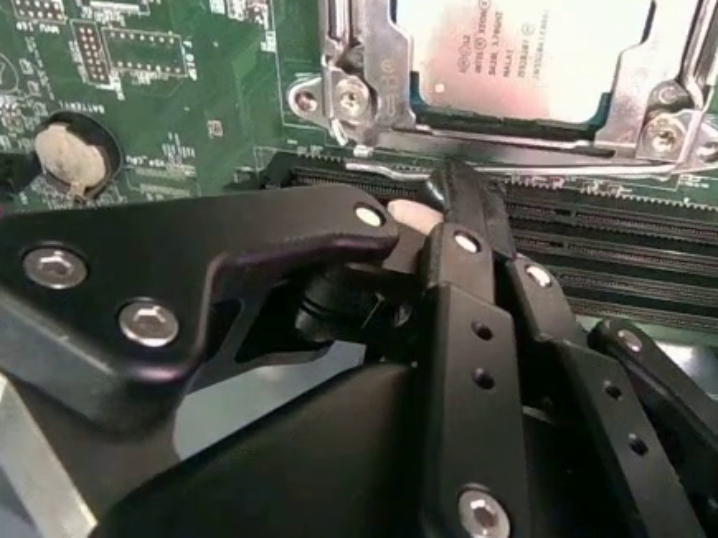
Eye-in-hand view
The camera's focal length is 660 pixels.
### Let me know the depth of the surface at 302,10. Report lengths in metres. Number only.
0.145

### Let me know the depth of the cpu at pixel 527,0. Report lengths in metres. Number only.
0.123

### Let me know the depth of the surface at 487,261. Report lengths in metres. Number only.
0.117

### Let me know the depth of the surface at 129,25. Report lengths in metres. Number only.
0.158

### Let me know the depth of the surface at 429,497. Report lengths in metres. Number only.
0.063

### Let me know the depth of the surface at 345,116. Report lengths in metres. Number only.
0.154

